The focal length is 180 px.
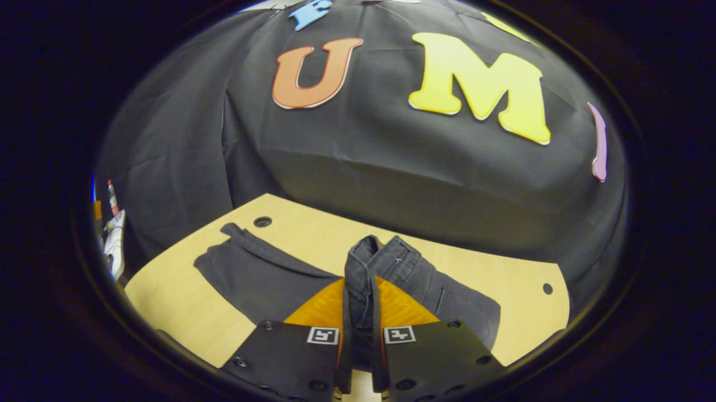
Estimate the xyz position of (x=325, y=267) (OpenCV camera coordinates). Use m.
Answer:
(-0.067, 0.141, 0.340)

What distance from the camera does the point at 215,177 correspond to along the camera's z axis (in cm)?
57.1

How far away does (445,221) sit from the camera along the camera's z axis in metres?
0.412

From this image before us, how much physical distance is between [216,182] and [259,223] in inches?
14.88

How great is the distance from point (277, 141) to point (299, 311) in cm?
55.3

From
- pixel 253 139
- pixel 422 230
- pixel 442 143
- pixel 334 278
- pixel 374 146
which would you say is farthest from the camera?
pixel 253 139

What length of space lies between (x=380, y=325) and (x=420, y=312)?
0.084ft

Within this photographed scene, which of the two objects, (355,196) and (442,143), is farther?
(355,196)

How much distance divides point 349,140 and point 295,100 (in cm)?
23.6

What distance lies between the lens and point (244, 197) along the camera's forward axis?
68.5cm

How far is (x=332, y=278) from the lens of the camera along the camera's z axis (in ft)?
0.965

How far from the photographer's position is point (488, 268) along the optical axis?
338 millimetres

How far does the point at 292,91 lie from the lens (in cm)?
40.5

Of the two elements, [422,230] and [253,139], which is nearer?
[422,230]

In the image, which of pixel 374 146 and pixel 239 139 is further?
pixel 239 139

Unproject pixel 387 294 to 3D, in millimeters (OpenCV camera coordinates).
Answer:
(20, 69, 109)

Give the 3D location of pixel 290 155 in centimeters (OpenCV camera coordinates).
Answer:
(-20.8, -17.4, 49.5)

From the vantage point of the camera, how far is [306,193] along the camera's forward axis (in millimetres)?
542

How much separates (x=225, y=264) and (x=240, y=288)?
7.5 centimetres

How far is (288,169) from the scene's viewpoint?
0.521 meters

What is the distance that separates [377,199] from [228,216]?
18.99 inches

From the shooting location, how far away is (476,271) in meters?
0.337

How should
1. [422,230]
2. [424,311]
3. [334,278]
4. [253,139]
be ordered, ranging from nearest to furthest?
[424,311] < [334,278] < [422,230] < [253,139]
